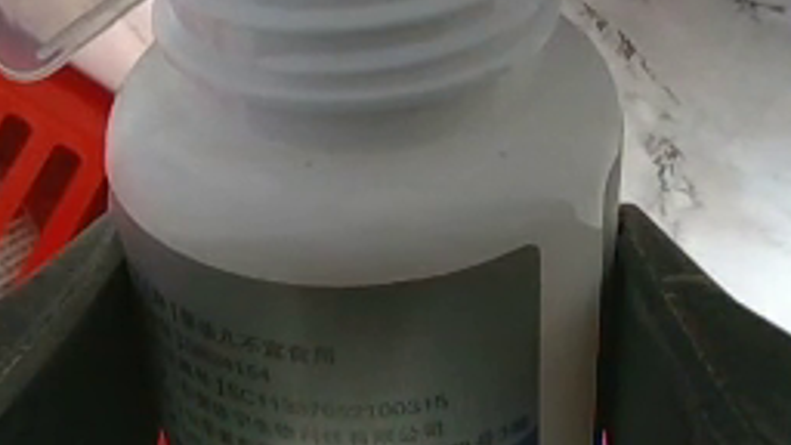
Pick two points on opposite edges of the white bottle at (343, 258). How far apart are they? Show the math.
True size ≈ 4.4 cm
Edge pixels: (131, 258), (607, 258)
Size in pixels = 607 - 131 = 476 px
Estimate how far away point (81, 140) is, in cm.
30.3
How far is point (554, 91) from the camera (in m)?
0.108
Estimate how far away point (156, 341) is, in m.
0.118
